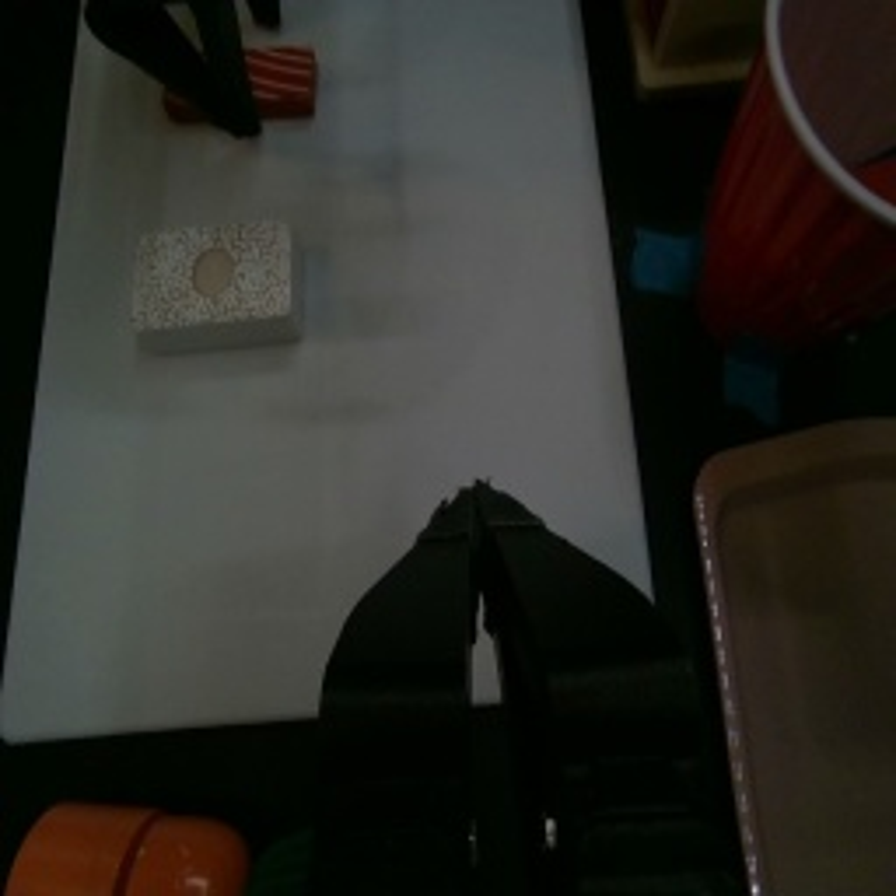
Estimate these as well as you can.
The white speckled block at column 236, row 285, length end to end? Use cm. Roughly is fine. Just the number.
7

